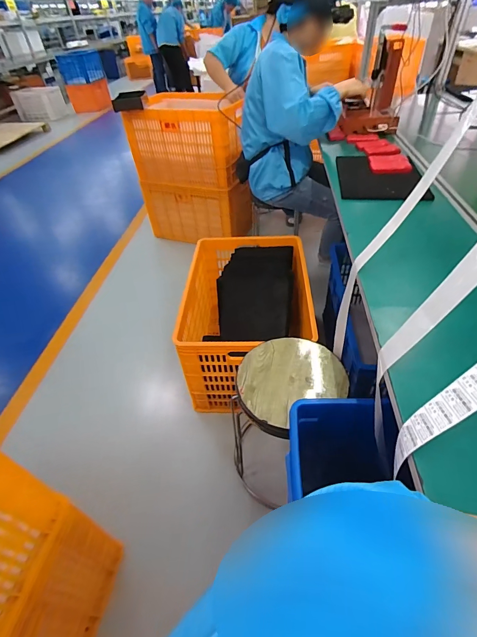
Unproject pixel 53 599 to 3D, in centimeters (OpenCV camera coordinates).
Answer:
(-39.8, 60.2, 70.0)

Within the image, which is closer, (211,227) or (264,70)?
(264,70)

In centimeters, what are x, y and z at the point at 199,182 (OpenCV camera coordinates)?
(-21.9, -75.8, 182.4)

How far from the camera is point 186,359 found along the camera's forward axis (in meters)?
1.049

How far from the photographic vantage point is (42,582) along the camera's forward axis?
2.142 ft

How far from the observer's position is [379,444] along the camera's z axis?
0.618m

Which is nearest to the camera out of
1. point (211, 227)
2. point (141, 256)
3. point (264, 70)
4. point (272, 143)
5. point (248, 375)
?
point (248, 375)

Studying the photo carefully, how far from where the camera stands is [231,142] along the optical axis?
1685 mm

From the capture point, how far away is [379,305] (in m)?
0.602

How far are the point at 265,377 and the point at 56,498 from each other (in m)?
0.537

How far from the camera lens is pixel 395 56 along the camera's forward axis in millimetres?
1231

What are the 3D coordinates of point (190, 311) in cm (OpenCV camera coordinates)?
(-17.8, -2.4, 121.4)

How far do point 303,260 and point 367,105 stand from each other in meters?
0.700

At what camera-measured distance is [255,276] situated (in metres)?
1.157

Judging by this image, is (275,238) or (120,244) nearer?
(275,238)

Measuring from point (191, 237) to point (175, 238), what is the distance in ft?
0.362

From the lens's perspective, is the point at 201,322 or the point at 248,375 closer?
the point at 248,375

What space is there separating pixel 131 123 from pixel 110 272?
86.1cm

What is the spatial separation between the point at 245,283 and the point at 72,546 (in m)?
0.852

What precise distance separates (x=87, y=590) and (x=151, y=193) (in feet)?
6.046

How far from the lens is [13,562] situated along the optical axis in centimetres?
60.3

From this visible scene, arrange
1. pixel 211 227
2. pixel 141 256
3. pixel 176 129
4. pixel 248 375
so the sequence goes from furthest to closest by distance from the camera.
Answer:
pixel 141 256, pixel 211 227, pixel 176 129, pixel 248 375

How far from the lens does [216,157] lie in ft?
5.539
